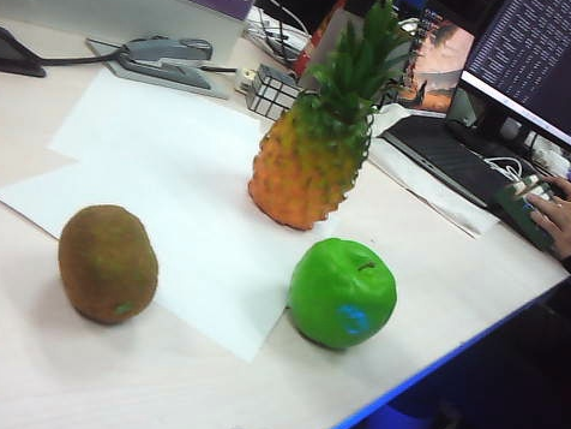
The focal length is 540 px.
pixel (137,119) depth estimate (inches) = 23.3
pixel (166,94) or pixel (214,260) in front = pixel (214,260)
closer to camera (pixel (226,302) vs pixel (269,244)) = pixel (226,302)
